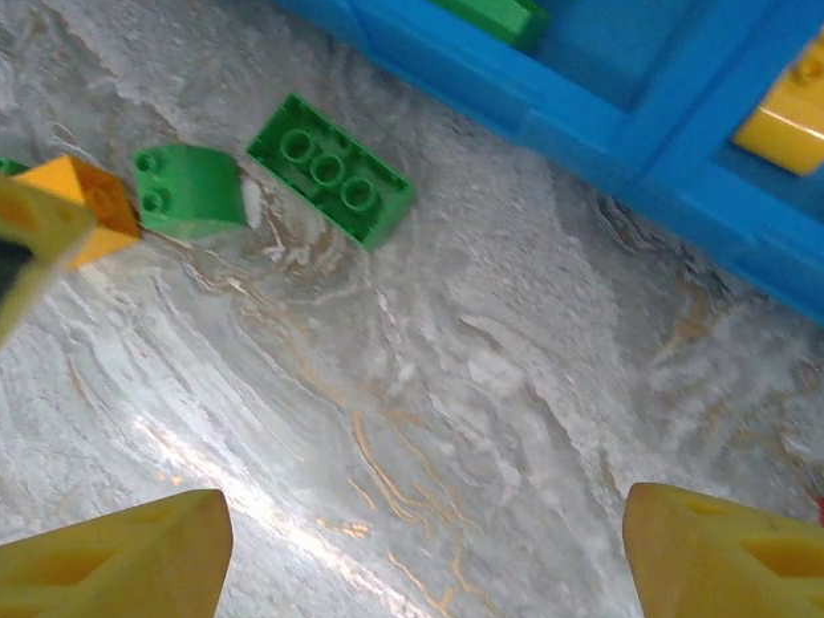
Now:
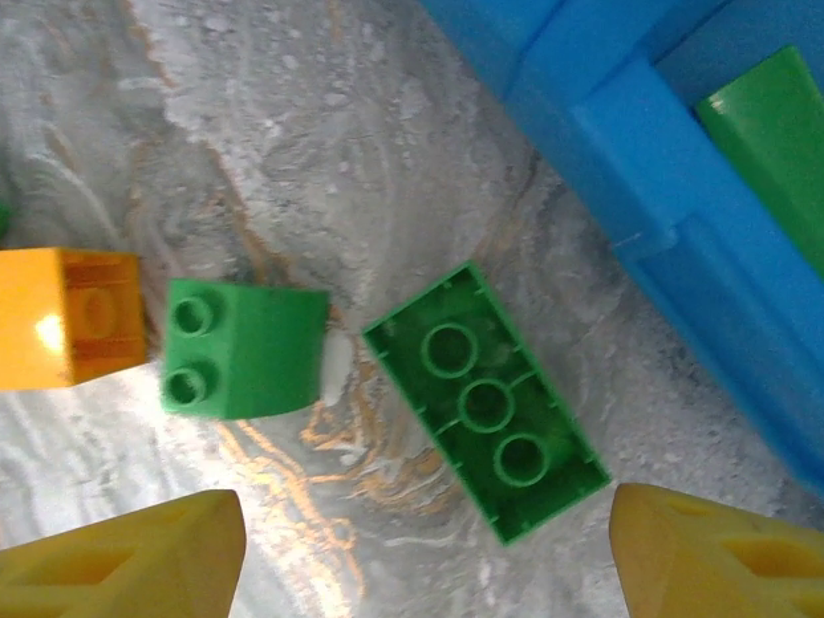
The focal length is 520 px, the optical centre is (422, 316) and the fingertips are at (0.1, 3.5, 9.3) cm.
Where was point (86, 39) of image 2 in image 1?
[65, 69]
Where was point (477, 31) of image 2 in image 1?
out of view
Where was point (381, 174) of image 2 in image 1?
[246, 82]
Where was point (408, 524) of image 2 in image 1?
[324, 286]
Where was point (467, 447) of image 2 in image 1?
[329, 202]
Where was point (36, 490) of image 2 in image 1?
[95, 343]
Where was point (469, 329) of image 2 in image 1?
[305, 130]
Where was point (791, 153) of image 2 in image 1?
out of view
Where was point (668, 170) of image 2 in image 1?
out of view
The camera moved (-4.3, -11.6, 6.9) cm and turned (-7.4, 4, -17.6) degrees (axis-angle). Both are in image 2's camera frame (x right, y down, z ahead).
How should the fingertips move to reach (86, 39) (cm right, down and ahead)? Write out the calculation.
Same point in image 1: (65, 69)
Lens distortion: small
Corrected for the turn = (65, 69) rotated by (7.4, -4, 17.6) degrees = (91, -154)
Shift in y = -154 − 39 = -193 px
Pixels from centre = -154 − 316 = -470 px
Depth = (focal length × move down − pixels from centre × move ahead) / shift = (520 × (-11.6) − (-470) × 6.9) / (-193) = (-6032 − (-3243)) / (-193) = -2789 / (-193) = 14.5 cm
Right of the camera ≈ -9.5 cm
Down from the camera ≈ -7.8 cm
From the fingertips = (right, down, depth) − fingertips = (-9.5, -7.8, 14.5) − (0.1, 3.5, 9.3) = (-9.6, -11.3, 5.2) cm
Would the fingertips close on that exact spot? no
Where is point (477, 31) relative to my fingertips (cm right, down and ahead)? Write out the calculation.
Same point in image 1: out of view, so can't triangulate
Depth by eye ≈ 9.8 cm
Right of the camera = (x − centre x) × depth / focal length = (477 − 422) × 9.8 / 520 = 1.0 cm
Down from the camera = (y − centre y) × depth / focal length = (31 − 316) × 9.8 / 520 = -5.4 cm
From the fingertips = (right, down, depth) − fingertips = (1.0, -5.4, 9.8) − (0.1, 3.5, 9.3) = (0.9, -8.9, 0.5) cm
Would the fingertips close on that exact spot? no
